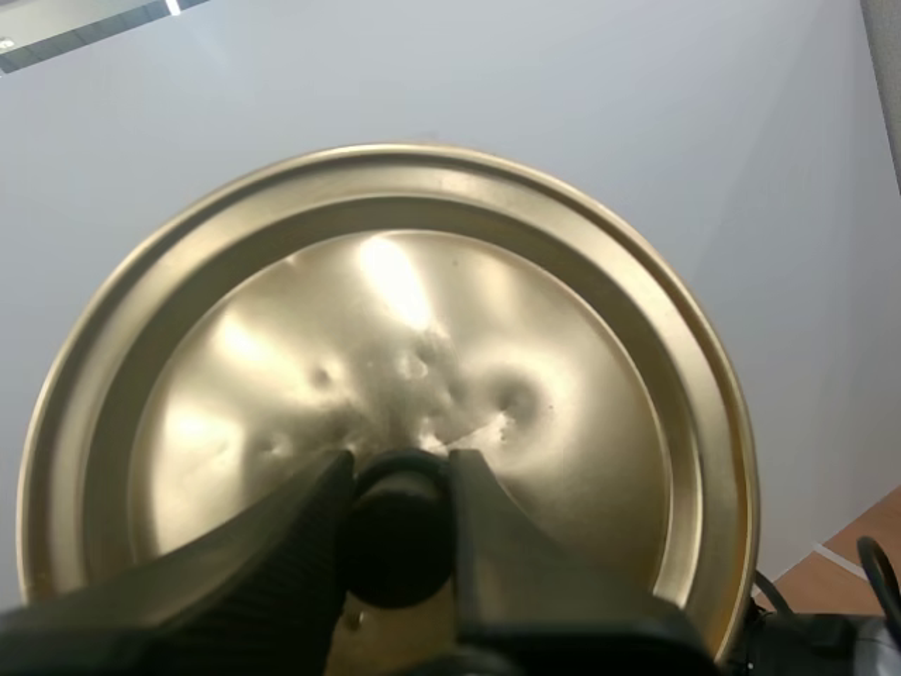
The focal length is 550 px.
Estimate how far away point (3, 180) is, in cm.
36.2
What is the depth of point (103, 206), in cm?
38.3
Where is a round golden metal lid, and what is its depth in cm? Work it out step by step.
Location: (370, 299)
Opposite edges: (58, 359), (746, 415)
Span in the image = √((746 − 58)² + (415 − 359)²) = 690 px
Physical span ≈ 16.8 cm
Distance from the camera = focal length × physical span ÷ span in the image = 550 × 16.8 ÷ 690 = 13.4 cm
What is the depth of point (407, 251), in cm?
14.4
